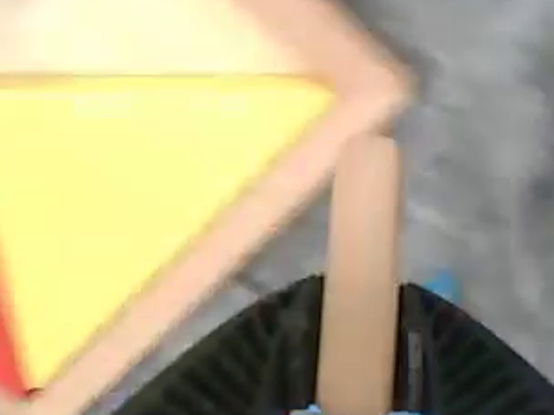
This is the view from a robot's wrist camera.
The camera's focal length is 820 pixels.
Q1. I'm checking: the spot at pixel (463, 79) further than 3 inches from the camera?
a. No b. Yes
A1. b.

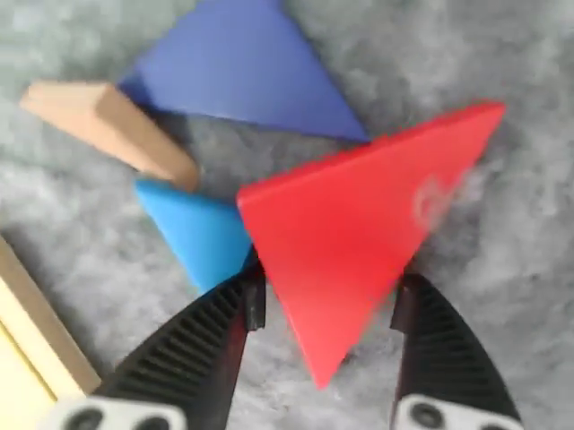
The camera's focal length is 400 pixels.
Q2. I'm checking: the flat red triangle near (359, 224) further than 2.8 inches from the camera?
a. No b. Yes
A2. b.

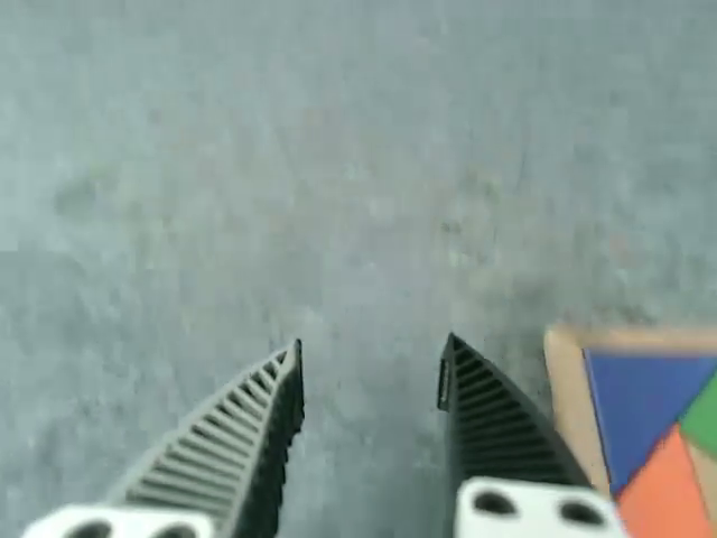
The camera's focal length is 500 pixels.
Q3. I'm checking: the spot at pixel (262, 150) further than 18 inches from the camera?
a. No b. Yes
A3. a.

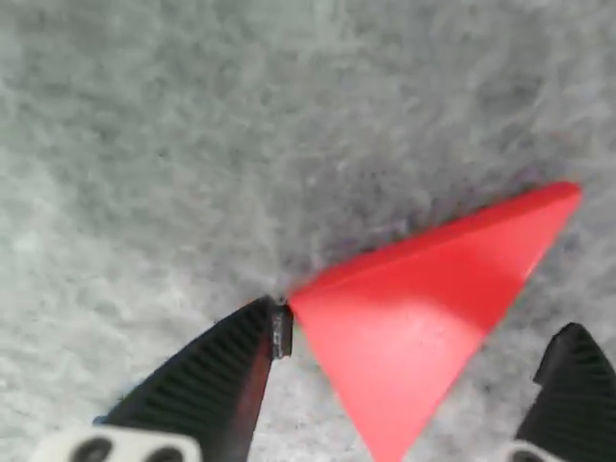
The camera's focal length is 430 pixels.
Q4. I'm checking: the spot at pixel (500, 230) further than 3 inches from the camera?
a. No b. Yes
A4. b.

